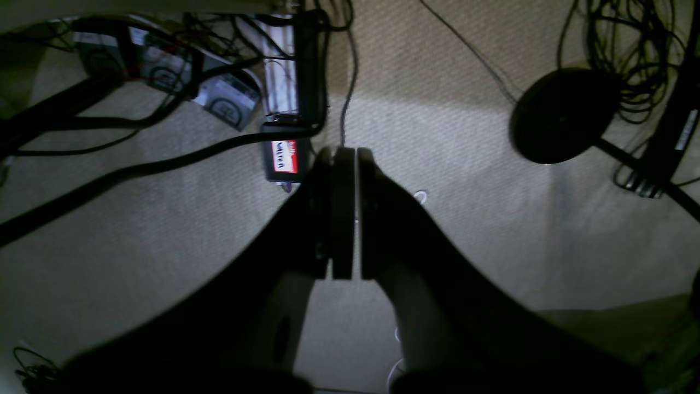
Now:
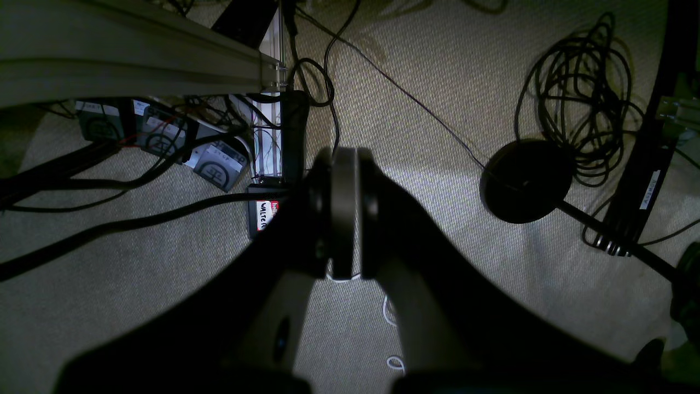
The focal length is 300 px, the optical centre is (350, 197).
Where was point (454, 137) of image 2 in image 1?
[486, 67]
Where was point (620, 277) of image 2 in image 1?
[645, 219]
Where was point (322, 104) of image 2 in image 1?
[339, 29]
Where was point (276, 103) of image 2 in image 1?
[288, 27]
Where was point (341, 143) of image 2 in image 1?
[359, 76]
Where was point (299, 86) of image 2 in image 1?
[313, 7]
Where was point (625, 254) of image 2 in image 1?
[655, 196]
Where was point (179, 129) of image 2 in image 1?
[184, 61]
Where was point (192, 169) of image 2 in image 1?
[202, 107]
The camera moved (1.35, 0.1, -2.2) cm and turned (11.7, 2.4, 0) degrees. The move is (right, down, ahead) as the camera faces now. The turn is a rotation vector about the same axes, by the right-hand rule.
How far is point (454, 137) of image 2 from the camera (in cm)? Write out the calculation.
Match in image 1: (486, 67)
Lens distortion: small
Without the rotation = (486, 67) rotated by (-11.7, -2.4, 0) degrees = (463, 136)
Shift in x = 463 - 454 = 9 px, too small to triangulate
Estimated depth ≈ 67.4 cm
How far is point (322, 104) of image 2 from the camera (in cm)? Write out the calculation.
Match in image 1: (339, 29)
Lens distortion: small
Without the rotation = (339, 29) rotated by (-11.7, -2.4, 0) degrees = (328, 102)
Shift in x = 328 - 322 = 6 px, too small to triangulate
Estimated depth ≈ 63.3 cm
